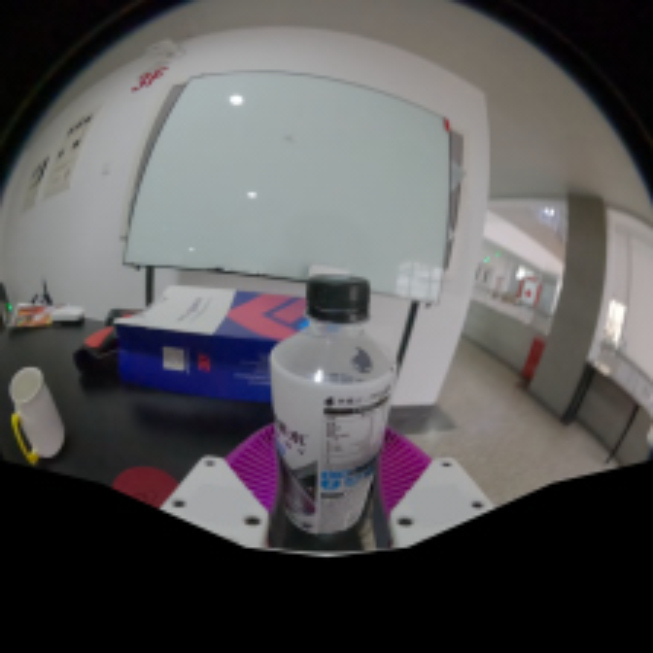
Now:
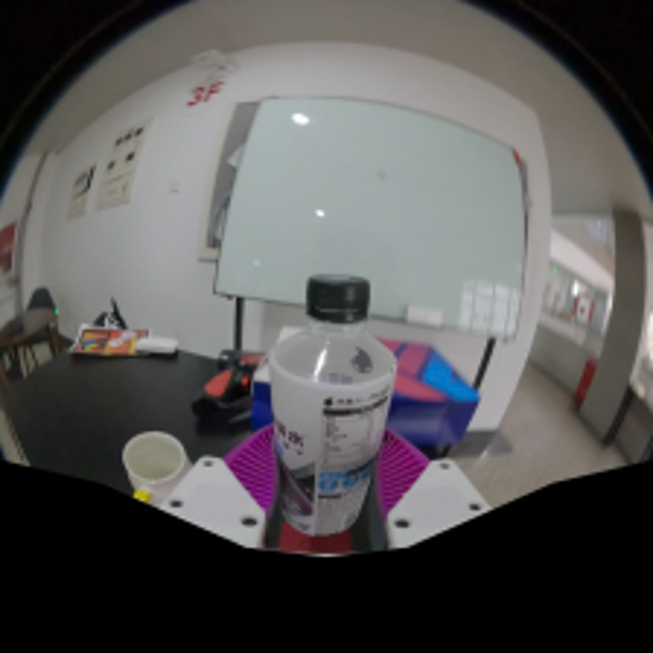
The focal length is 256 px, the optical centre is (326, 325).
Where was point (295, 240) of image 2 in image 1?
[198, 205]
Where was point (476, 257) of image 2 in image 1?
[389, 217]
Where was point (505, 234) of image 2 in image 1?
[425, 195]
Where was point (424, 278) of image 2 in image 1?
[329, 237]
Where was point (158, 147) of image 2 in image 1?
[100, 132]
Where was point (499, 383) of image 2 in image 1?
[431, 356]
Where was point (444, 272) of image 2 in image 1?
[352, 231]
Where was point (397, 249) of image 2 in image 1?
[300, 208]
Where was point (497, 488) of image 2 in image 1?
hidden
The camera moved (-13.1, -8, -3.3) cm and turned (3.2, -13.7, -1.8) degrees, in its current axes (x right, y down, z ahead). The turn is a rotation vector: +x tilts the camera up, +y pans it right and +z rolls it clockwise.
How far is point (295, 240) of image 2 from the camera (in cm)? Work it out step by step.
In image 1: (198, 205)
Lens distortion: too large to triangulate
Estimated depth ≈ 85.0 cm
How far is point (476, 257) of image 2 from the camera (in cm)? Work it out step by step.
In image 1: (389, 217)
Lens distortion: too large to triangulate
Estimated depth ≈ 83.0 cm
